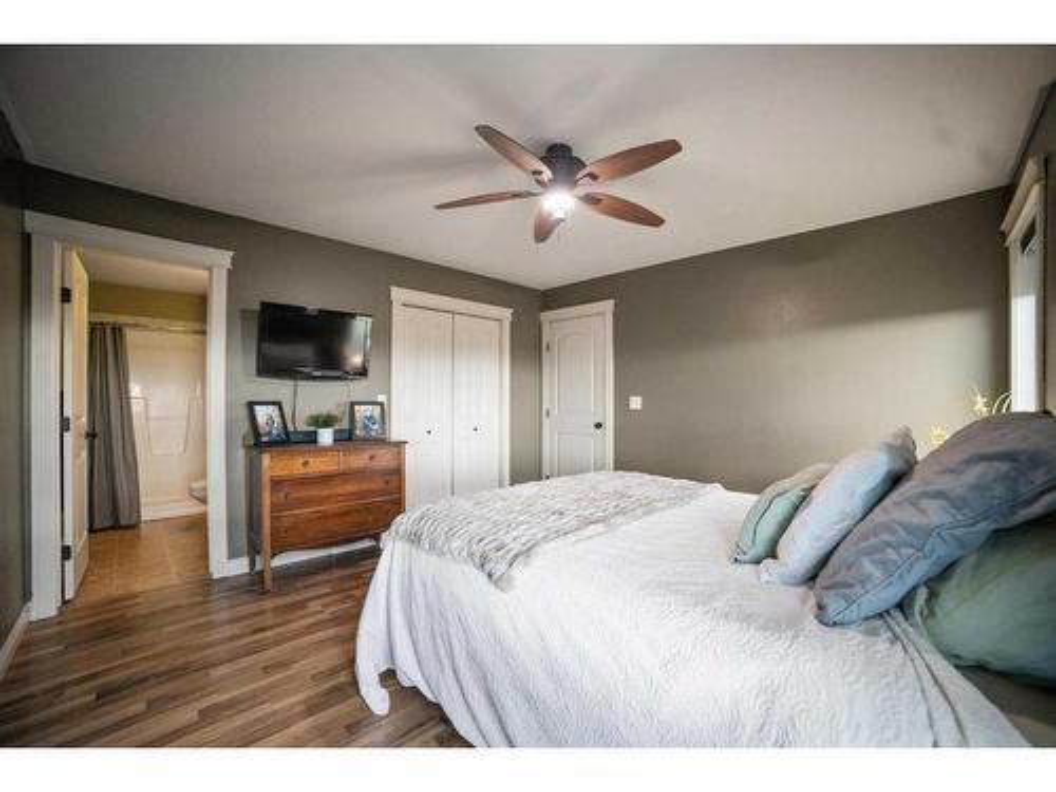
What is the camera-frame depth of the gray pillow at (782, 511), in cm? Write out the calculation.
Edge pixels: (812, 465), (746, 563)
True size across the line of sight ≈ 35.5 cm
Size in the image = √((812 − 746)² + (563 − 465)²) = 118 px
Focal length ≈ 450 px
Distance = focal length × true size / size in the image = 450 × 35.5 / 118 = 135.4 cm
